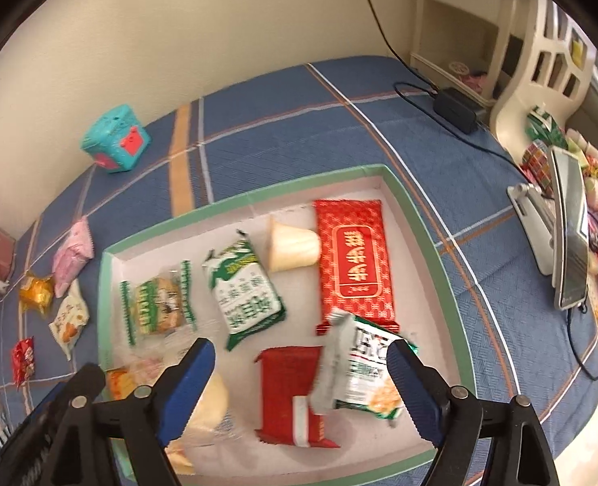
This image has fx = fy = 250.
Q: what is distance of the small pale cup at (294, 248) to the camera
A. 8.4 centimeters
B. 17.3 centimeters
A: B
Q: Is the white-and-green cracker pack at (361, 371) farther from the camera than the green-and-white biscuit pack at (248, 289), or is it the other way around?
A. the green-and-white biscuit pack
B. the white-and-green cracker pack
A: A
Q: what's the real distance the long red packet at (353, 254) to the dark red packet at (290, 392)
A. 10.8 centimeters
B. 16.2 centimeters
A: A
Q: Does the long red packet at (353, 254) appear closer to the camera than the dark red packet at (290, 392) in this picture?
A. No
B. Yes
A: A
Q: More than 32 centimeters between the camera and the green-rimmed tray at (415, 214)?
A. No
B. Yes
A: A
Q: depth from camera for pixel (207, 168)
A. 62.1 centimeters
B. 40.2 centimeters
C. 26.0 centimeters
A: C
